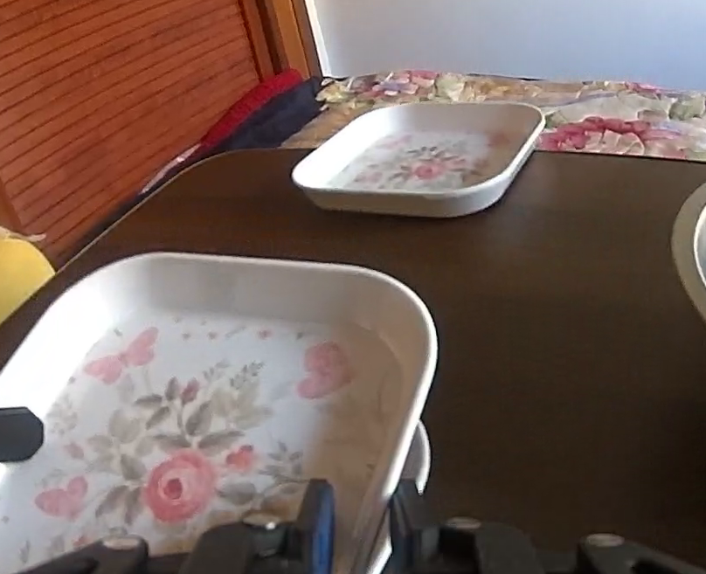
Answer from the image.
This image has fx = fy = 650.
Comparing how far point (70, 32) and point (460, 384) are from the camera, the nearer is point (460, 384).
Seen from the camera, point (362, 48) lies at a depth of 2248 mm.
Point (674, 122) lies at roughly 1053 mm from the camera.
From the camera's viewpoint, the farther of point (145, 460) and point (223, 267) is point (223, 267).
Between point (145, 460) and point (656, 488), the distance is 161 mm.
The distance between the lens and point (656, 488) is 189 mm.
